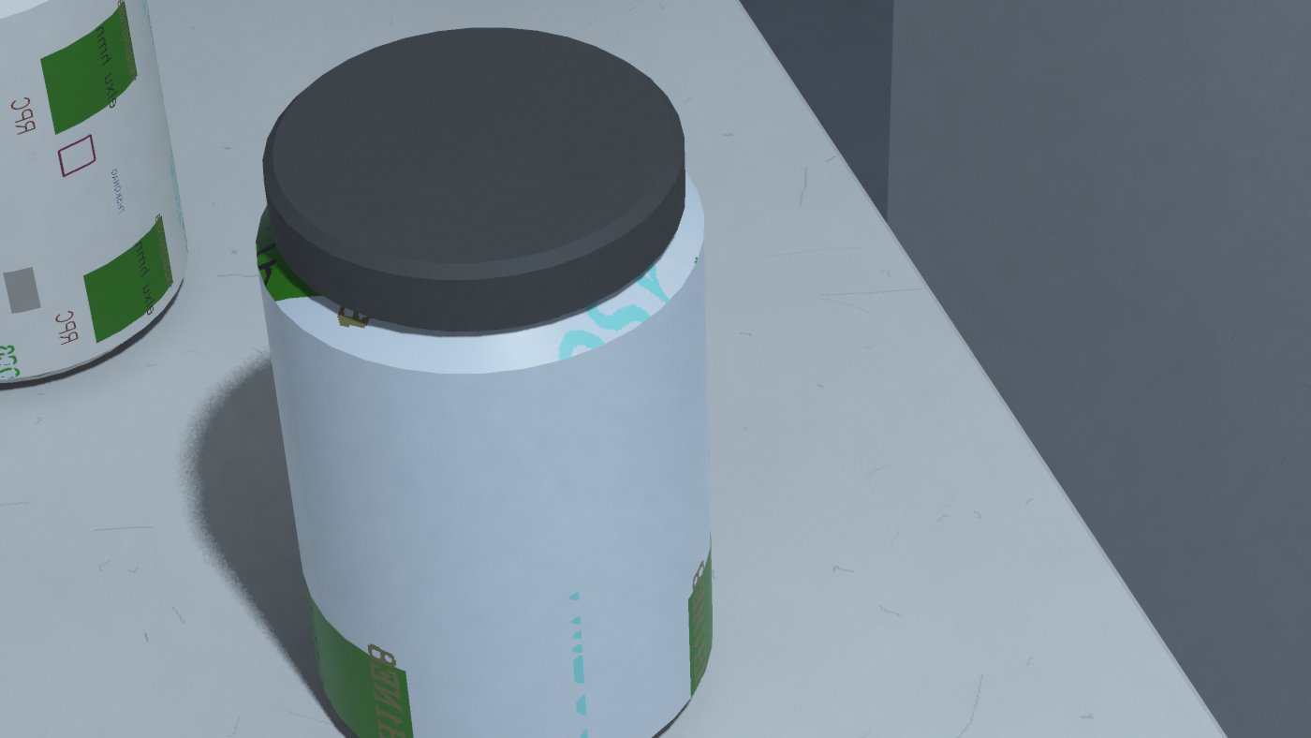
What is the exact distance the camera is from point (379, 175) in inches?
20.07

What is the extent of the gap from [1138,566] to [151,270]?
618 mm

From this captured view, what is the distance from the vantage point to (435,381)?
50.1cm

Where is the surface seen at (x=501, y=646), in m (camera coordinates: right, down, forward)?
(-0.029, 0.052, 0.543)

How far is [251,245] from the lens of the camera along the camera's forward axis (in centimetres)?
71.0

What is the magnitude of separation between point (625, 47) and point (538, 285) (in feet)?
0.941

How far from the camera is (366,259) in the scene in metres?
0.493

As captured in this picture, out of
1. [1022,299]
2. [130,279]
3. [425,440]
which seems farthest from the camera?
[1022,299]

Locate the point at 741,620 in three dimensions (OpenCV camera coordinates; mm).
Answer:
(18, 53, 608)

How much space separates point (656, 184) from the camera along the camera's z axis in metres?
0.506

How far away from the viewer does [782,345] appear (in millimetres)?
676

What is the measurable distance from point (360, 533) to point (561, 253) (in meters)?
0.075

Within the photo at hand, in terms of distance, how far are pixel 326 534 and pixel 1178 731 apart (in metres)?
0.175

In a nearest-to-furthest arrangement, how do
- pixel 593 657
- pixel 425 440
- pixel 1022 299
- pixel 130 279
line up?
pixel 425 440 → pixel 593 657 → pixel 130 279 → pixel 1022 299

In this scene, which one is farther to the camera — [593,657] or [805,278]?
[805,278]

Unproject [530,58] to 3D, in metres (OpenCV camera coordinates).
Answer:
(-0.023, -0.057, 0.536)

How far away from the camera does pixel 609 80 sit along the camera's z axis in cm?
53.0

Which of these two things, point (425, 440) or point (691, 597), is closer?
point (425, 440)

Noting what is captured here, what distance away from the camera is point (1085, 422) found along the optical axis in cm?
121.4

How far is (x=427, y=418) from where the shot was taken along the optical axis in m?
0.507

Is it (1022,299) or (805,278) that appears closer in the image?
(805,278)

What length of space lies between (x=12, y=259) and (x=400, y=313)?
17.8 centimetres

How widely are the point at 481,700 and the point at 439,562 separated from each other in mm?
36
